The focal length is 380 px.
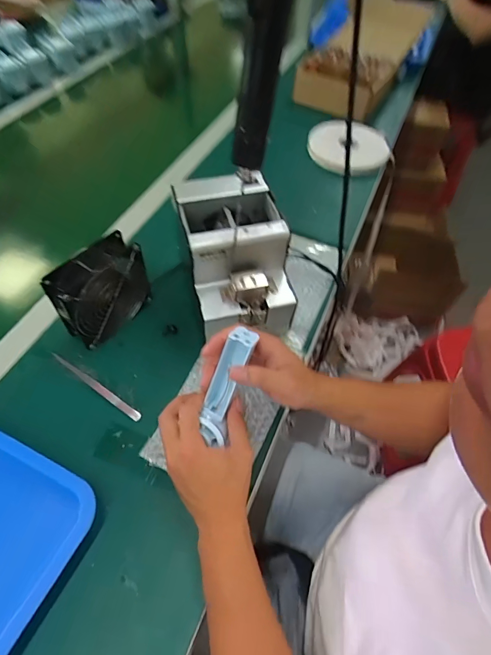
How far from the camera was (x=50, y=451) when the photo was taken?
442 mm

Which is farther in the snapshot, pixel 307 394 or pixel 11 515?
pixel 11 515

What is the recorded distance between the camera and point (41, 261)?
184.4cm

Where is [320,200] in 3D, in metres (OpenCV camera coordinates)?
(0.157, -0.267, 0.793)

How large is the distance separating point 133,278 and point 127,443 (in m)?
0.214

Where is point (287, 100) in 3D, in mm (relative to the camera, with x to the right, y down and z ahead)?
(105, -561, 935)

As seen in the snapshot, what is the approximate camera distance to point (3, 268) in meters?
1.765

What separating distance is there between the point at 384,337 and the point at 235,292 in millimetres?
1120

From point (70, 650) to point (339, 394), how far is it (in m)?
0.350

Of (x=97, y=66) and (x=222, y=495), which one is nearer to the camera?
(x=222, y=495)

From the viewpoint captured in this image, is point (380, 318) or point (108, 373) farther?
point (380, 318)

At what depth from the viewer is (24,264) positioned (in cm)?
179.8

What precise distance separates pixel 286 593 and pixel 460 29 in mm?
1683

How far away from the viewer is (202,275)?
47.2 centimetres

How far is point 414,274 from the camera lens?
1.300 metres

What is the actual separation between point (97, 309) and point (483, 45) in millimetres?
1601

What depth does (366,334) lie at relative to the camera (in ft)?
4.610

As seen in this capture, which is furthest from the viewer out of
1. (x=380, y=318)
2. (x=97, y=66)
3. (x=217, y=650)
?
(x=380, y=318)

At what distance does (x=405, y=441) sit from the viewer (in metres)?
0.447

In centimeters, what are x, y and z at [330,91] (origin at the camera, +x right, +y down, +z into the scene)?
(20.3, -56.5, 90.4)

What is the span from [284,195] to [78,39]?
76.4cm

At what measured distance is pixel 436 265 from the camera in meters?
1.304

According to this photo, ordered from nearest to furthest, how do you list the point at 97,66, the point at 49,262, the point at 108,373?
the point at 108,373 < the point at 97,66 < the point at 49,262
